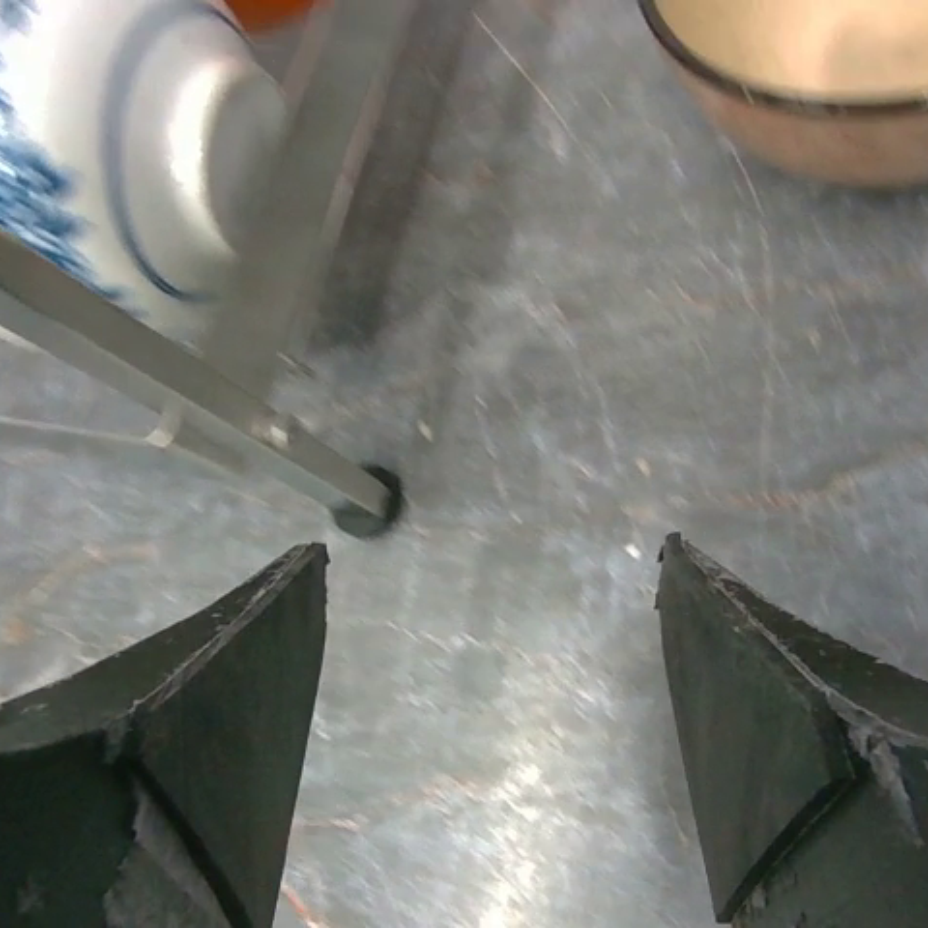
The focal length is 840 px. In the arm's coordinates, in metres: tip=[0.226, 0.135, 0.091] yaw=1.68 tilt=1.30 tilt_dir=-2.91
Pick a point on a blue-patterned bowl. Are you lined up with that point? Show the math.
Blue-patterned bowl: pixel (86, 115)
Going straight down, the gripper lands at: (620, 639)
Error right in the picture ≈ -0.081 m
Error up in the picture ≈ 0.100 m
Picture right, in the arm's axes = (cos(yaw), sin(yaw)) = (cos(1.68), sin(1.68)) = (-0.109, 0.994)
Picture up, in the arm's axes = (-sin(yaw), cos(yaw)) = (-0.994, -0.109)
Move = error right × picture right + error up × picture up = -0.081 × (-0.109, 0.994) + 0.100 × (-0.994, -0.109) = (-0.091, -0.091) m
Target = tip + move = (0.226, 0.135) + (-0.091, -0.091) = (0.135, 0.044) m
Length of the move = √((-0.091)² + (-0.091)²) = 0.129 m
Lined up (within 0.02 m)? 0.129 ≥ 0.02, so no
